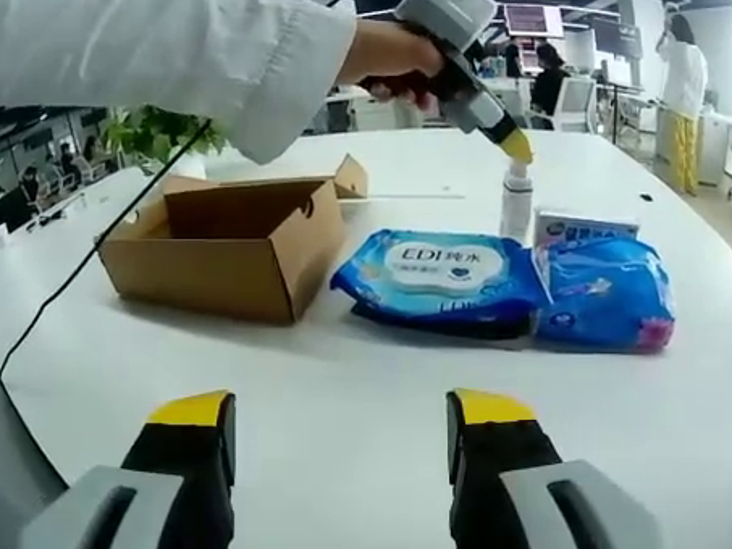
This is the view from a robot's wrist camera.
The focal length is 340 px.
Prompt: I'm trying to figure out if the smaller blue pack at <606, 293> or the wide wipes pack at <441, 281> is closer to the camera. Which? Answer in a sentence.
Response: For the smaller blue pack at <606, 293> versus the wide wipes pack at <441, 281>, closer to the camera is the smaller blue pack.

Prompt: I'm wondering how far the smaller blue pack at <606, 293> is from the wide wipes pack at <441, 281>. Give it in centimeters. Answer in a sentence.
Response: A straight line from the wide wipes pack at <441, 281> to the smaller blue pack at <606, 293> would be 14 centimeters long.

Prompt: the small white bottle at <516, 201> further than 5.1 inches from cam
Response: Yes.

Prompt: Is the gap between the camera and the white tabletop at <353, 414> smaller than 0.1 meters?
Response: No.

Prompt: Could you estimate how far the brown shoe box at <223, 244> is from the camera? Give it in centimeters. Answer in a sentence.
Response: From where the picture was taken, the brown shoe box at <223, 244> is about 28 centimeters away.

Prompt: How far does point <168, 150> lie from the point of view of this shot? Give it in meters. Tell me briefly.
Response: Point <168, 150> is at a depth of 0.63 meters.

